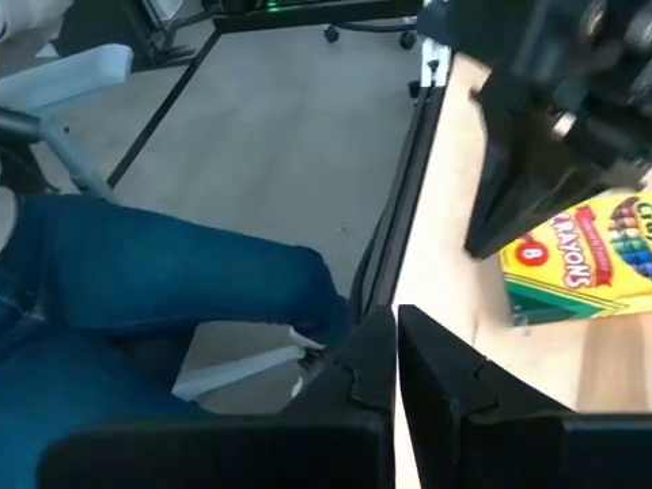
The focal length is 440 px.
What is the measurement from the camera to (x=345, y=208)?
1382 mm

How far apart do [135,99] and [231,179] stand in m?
0.92

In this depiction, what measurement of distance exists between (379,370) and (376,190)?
1.33m

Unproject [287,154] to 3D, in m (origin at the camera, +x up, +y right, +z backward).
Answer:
(0.326, -0.136, -1.611)

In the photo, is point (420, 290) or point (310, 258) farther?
point (310, 258)

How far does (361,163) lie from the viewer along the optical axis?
146.9cm

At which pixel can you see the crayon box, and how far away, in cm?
(610, 256), 22.7 cm

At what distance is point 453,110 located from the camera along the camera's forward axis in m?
0.34

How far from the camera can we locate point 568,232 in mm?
242

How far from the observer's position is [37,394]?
52.2 centimetres

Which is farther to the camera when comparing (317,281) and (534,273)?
(317,281)

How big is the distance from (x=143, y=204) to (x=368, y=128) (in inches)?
34.73

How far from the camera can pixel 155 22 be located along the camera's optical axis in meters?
2.41

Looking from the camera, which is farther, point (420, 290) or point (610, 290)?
point (420, 290)

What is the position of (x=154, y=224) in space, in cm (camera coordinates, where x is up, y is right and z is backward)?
(2.9, -25.6, -68.0)

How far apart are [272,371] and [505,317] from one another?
0.92m

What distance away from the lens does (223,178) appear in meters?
1.64

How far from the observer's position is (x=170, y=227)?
2.251 feet
